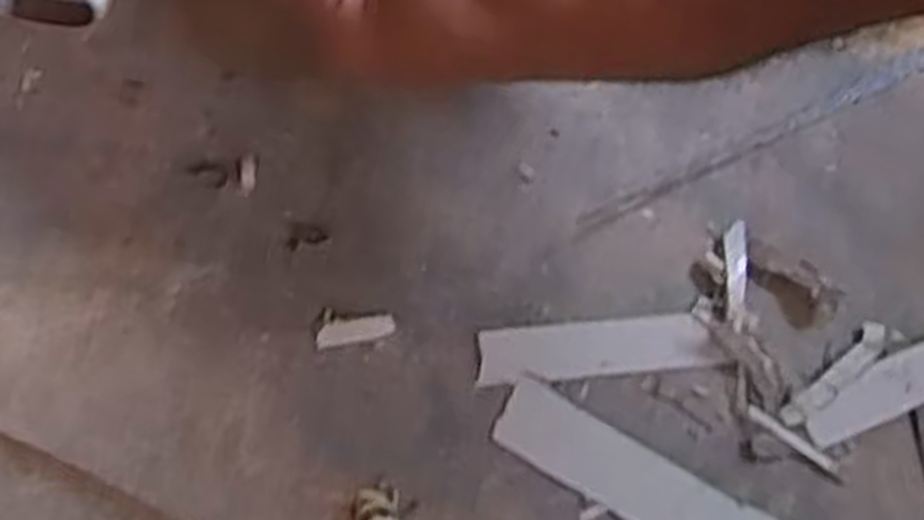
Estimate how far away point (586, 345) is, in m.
0.403
